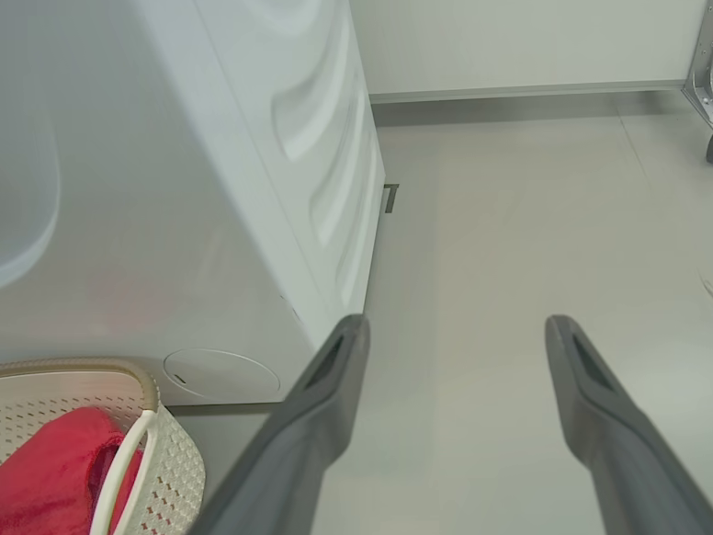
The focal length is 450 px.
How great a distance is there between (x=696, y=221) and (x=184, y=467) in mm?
757

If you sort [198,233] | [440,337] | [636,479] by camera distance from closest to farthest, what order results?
[636,479], [198,233], [440,337]

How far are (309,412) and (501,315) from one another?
21.24 inches

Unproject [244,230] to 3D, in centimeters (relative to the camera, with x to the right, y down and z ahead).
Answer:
(-7.7, -2.5, 33.8)

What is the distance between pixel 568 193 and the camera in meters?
0.742

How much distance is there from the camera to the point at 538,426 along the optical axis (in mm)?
456

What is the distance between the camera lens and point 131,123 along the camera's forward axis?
11.38 inches

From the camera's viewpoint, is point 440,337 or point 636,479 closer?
point 636,479

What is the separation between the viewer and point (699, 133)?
78.8 centimetres

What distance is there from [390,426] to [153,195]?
1.088ft

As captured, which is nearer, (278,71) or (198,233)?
(198,233)

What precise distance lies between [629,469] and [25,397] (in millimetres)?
580

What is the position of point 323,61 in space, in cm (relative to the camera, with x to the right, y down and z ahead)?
(-3.4, -22.5, 53.8)

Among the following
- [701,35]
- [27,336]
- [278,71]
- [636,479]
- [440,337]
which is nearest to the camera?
[636,479]

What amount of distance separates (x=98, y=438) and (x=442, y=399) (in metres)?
0.343

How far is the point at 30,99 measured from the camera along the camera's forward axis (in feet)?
0.998

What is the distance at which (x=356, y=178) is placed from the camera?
0.634 meters

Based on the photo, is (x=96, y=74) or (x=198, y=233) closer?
(x=96, y=74)

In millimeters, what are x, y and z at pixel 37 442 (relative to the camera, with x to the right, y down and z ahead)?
(-288, 160, 436)

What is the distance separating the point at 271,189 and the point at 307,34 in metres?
0.203

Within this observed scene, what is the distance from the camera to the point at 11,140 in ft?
1.092

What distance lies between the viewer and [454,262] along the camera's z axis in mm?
677

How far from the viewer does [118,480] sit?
342 mm
